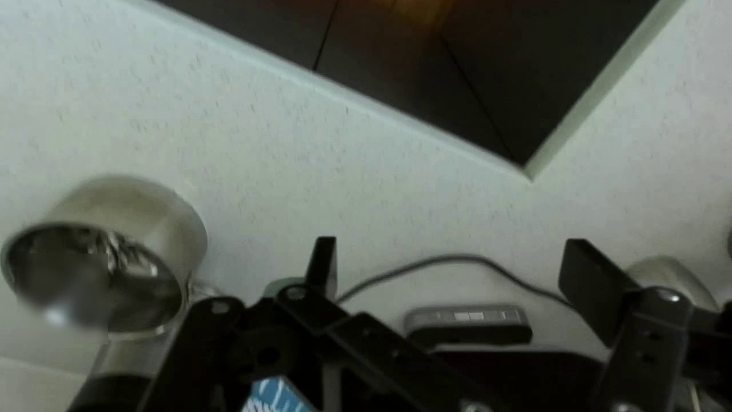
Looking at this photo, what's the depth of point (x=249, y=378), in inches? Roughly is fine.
About 4 in.
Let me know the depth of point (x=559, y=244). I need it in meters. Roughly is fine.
I'd estimate 0.54 m.
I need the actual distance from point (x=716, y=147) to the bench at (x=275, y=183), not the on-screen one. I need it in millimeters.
Roughly 484 mm.
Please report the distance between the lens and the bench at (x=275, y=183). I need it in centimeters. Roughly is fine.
Depth: 47 cm.
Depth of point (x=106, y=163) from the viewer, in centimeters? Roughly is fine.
Roughly 45 cm from the viewpoint.
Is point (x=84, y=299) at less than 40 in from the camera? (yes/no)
yes
